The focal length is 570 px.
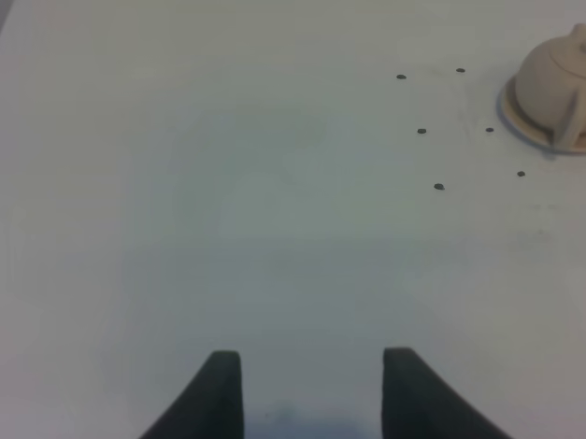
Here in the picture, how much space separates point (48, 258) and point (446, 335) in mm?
298

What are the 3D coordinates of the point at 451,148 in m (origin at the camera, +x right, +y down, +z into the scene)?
(0.135, -0.061, 0.483)

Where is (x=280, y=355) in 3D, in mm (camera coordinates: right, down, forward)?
(-8, 92, 381)

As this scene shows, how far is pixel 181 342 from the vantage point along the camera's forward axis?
390 millimetres

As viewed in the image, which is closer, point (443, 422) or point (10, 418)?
point (443, 422)

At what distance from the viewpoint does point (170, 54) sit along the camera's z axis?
0.572 meters

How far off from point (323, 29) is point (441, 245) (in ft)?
0.918

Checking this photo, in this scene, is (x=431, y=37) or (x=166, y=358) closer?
(x=166, y=358)

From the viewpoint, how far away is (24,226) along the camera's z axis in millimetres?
453

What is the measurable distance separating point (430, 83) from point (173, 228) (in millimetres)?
273

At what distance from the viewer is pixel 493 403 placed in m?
0.358

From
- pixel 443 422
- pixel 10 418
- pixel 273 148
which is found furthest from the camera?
pixel 273 148

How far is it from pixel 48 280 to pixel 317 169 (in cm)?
22.5

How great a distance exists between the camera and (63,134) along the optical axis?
512 millimetres

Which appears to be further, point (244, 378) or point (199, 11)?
point (199, 11)

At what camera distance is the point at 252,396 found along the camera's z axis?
367 millimetres

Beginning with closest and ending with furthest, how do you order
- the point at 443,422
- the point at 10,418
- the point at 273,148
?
the point at 443,422
the point at 10,418
the point at 273,148

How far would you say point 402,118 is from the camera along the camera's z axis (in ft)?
1.662

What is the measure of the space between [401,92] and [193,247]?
0.794 feet

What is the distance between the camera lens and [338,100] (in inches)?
20.60

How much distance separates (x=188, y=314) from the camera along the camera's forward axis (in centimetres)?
40.2

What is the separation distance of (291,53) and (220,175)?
0.546 feet

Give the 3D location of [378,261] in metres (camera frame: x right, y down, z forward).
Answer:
(0.063, 0.031, 0.421)
